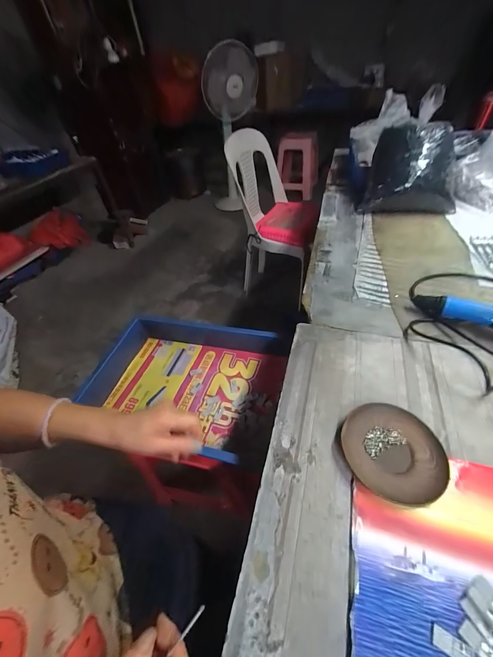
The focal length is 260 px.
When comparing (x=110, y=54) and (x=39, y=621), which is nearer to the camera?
(x=39, y=621)

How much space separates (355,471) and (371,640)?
0.435 feet

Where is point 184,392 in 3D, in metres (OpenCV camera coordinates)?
(-0.140, 0.146, 0.594)

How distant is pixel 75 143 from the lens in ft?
6.274

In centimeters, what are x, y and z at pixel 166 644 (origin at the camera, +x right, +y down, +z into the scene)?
(-6.5, 25.5, 21.1)

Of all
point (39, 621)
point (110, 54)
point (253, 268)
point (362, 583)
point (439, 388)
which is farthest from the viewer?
point (110, 54)

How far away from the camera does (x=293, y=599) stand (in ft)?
0.812

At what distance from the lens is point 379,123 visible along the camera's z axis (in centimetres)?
101.7

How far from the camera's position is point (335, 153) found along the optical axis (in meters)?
1.248

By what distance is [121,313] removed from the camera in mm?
1648

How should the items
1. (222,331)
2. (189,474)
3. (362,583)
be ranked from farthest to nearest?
(189,474) > (222,331) > (362,583)

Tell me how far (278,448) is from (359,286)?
38.2 centimetres

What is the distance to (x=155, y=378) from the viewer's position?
2.066 feet

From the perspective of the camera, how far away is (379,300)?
20.75 inches

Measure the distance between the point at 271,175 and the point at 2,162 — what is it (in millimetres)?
1758

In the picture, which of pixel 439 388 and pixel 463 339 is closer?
pixel 439 388

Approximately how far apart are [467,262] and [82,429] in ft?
2.595

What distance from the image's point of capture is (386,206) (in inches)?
29.97

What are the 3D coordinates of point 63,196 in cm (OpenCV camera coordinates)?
(-104.5, -75.0, 148.9)

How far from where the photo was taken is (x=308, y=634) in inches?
9.12

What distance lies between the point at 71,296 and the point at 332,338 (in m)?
1.850

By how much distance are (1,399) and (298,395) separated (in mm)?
392

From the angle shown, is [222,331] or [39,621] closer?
[39,621]
